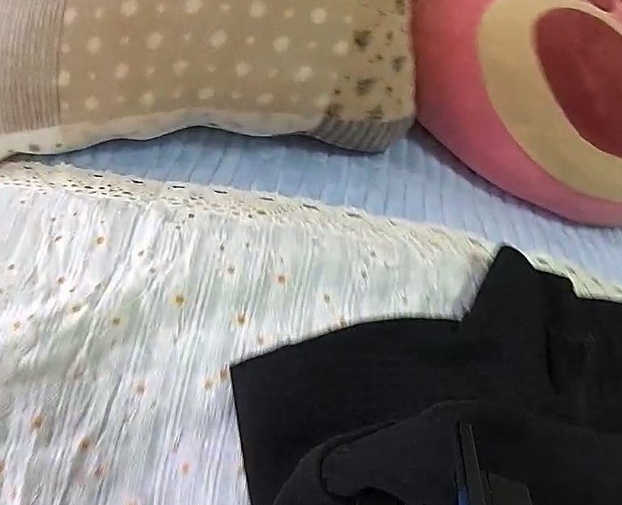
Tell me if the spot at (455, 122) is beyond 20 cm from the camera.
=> yes
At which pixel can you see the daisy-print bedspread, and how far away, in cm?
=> (24, 344), 24.9 cm
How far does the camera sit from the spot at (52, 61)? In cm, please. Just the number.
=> 27.9
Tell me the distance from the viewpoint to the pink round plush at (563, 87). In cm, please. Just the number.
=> 34.1
